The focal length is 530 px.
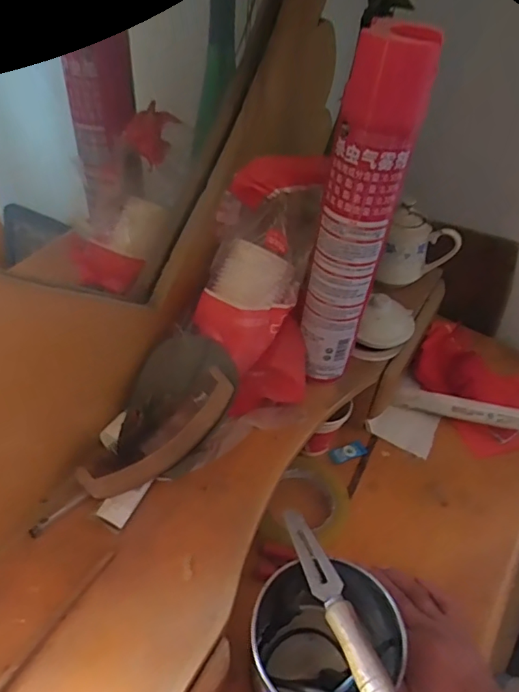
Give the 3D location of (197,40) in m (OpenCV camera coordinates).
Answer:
(-0.067, -0.329, 0.568)

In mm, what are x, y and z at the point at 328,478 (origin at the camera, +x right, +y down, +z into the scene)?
(82, 156, 624)

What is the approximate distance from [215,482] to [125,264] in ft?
0.781

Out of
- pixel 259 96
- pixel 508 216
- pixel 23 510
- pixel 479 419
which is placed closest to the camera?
pixel 23 510

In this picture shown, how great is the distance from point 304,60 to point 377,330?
0.300 meters

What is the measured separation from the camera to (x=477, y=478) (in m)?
0.655

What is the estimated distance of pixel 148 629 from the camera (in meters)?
0.394

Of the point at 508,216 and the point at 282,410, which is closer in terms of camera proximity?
the point at 282,410

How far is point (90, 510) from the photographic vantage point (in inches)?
17.77

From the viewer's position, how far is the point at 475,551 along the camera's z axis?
1.950 ft

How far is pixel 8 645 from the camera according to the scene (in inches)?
14.94

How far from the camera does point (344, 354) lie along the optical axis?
563 millimetres

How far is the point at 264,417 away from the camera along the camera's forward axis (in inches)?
21.43

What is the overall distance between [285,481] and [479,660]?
0.257 meters

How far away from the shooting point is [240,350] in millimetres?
497

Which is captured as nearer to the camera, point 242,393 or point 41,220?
point 242,393

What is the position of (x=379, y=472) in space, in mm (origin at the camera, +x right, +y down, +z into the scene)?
(147, 155, 645)

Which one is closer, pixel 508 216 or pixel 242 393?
pixel 242 393

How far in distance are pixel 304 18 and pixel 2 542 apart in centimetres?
55.2

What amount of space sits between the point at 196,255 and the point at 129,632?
32.5 cm

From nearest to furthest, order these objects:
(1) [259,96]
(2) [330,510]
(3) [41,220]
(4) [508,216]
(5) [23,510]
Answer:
(5) [23,510] → (1) [259,96] → (2) [330,510] → (4) [508,216] → (3) [41,220]

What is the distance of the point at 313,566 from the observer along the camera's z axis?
0.411 metres

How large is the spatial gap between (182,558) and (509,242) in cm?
66.4
